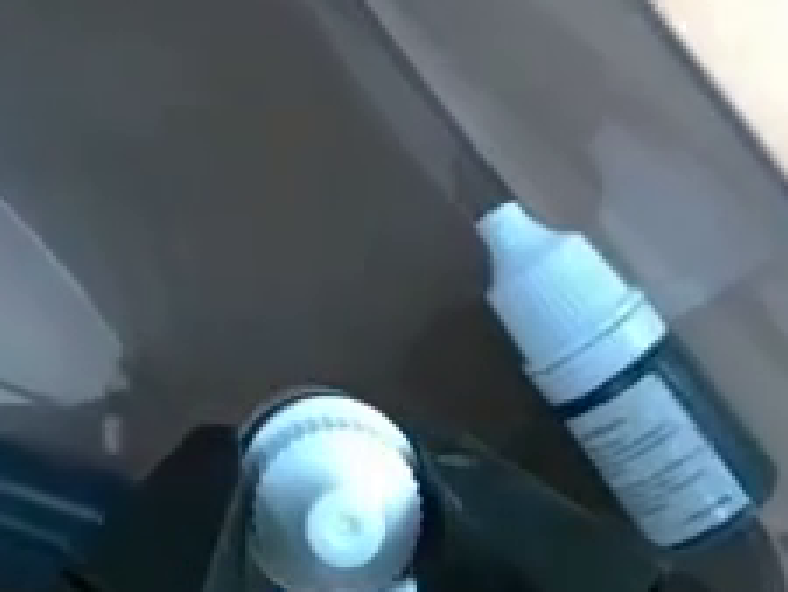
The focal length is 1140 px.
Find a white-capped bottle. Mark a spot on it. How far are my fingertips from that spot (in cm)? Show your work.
Where the fingertips would meet: at (338, 470), depth ≈ 10.9 cm
White-capped bottle: at (681, 464), depth ≈ 13.6 cm
Forward = object depth − fingertip depth = 13.6 − 10.9 = 2.7 cm
Right of the fingertips ≈ 4.4 cm
Down from the fingertips ≈ 0.4 cm
Total distance = √(forward² + right² + down²) = √(2.7² + 4.4² + 0.4²) = 5.2 cm
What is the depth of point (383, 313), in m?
0.162
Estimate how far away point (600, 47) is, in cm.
16.4
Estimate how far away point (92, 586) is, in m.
0.071
